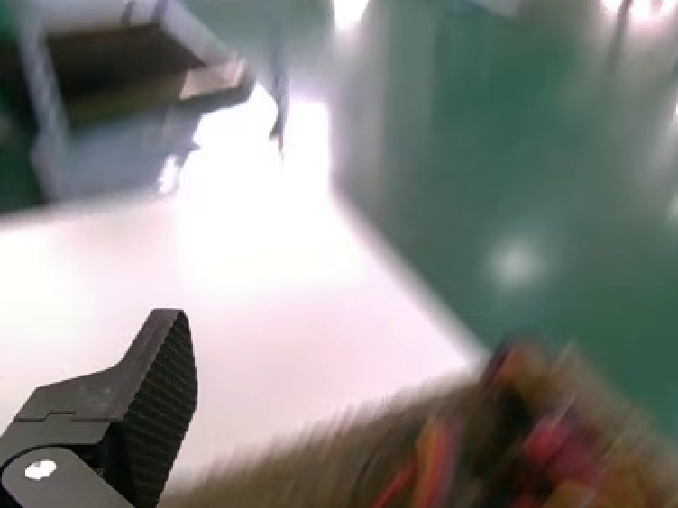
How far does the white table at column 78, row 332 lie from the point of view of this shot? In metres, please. 0.85
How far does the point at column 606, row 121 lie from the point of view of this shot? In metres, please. 2.82
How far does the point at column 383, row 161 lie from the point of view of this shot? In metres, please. 2.60
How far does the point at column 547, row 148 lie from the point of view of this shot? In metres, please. 2.65
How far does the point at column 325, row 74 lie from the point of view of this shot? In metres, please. 3.20
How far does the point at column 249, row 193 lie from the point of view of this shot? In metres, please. 1.08
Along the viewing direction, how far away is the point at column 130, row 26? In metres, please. 2.27
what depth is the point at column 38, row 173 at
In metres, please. 2.42
